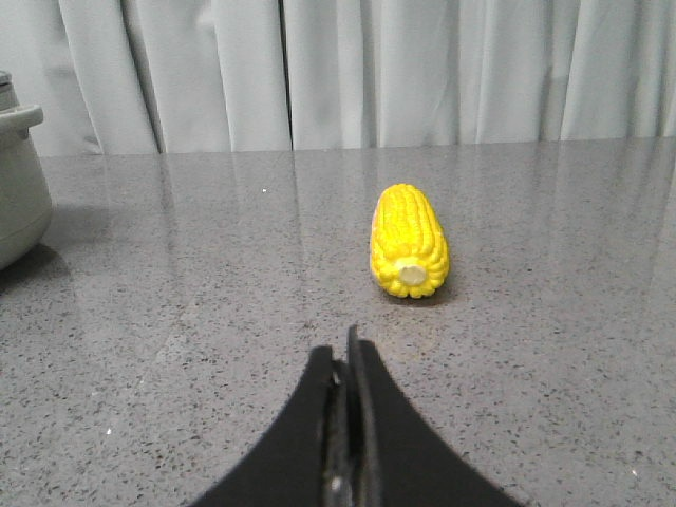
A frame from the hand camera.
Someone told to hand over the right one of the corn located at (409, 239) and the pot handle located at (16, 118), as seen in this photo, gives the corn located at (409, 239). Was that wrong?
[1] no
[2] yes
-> 1
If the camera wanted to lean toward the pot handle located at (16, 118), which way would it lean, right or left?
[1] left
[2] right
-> 1
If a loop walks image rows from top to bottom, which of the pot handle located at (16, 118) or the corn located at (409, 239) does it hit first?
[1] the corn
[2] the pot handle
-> 2
